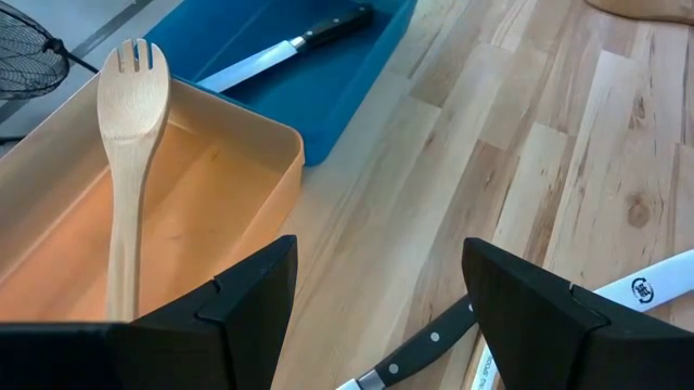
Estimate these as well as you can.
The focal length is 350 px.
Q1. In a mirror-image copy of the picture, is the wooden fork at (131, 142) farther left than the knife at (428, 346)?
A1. No.

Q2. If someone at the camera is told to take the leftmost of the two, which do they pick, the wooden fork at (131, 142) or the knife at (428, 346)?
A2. The wooden fork.

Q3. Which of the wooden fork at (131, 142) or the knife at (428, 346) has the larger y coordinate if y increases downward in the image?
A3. The knife.

